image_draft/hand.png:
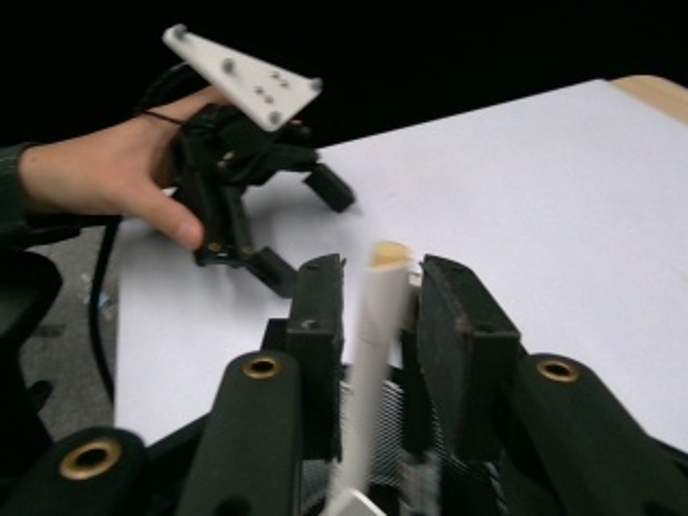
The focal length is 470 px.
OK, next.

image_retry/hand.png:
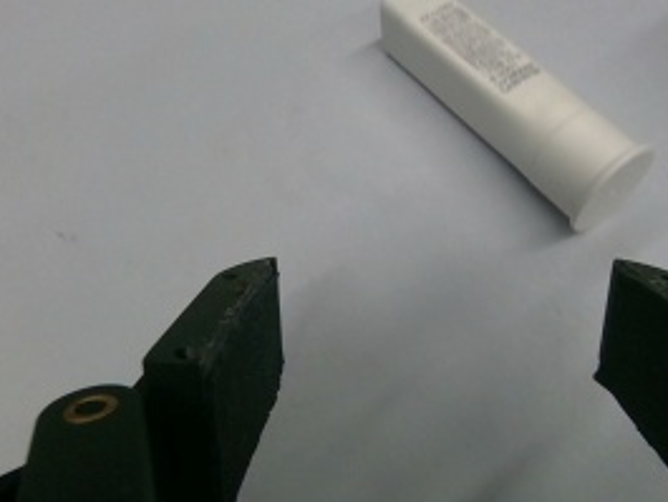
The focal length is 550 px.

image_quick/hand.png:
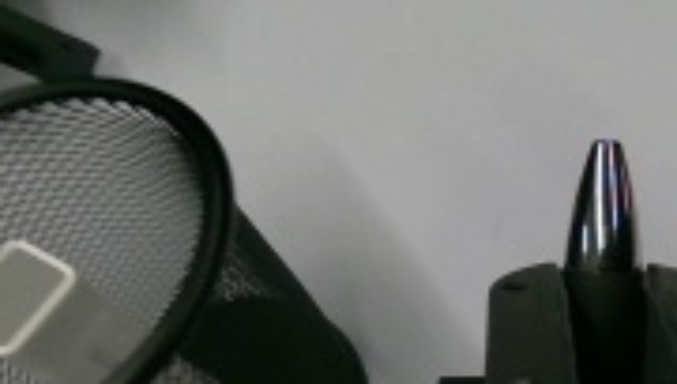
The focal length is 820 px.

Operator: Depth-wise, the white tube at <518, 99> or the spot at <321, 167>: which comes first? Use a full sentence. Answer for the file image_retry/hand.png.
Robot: The nearer to the camera, of the white tube at <518, 99> and the spot at <321, 167>, is the white tube at <518, 99>.
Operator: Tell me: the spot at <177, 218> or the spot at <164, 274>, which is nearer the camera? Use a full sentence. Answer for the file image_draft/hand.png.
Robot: Of the two, the spot at <177, 218> and the spot at <164, 274>, the one nearest the camera is the spot at <177, 218>.
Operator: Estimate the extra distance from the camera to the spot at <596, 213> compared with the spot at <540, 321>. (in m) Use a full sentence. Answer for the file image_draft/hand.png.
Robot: Measured from the camera, the spot at <596, 213> sits behind the spot at <540, 321> by 0.066 metres.
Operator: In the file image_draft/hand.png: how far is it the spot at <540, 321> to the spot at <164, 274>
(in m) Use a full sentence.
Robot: A straight line from the spot at <540, 321> to the spot at <164, 274> would be 0.259 metres long.
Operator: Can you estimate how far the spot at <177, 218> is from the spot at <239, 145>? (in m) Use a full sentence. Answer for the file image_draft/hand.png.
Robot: The distance of the spot at <239, 145> from the spot at <177, 218> is about 0.058 metres.
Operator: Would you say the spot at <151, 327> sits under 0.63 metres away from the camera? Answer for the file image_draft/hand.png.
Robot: Yes
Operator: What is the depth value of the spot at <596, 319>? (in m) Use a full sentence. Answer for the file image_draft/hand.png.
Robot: The spot at <596, 319> has a depth from the camera of 0.281 metres.
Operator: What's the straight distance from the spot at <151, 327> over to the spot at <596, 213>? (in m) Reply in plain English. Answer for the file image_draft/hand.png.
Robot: Straight-line distance, the spot at <151, 327> to the spot at <596, 213>: 0.326 metres.
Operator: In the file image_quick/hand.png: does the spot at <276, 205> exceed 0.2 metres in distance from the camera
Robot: Yes
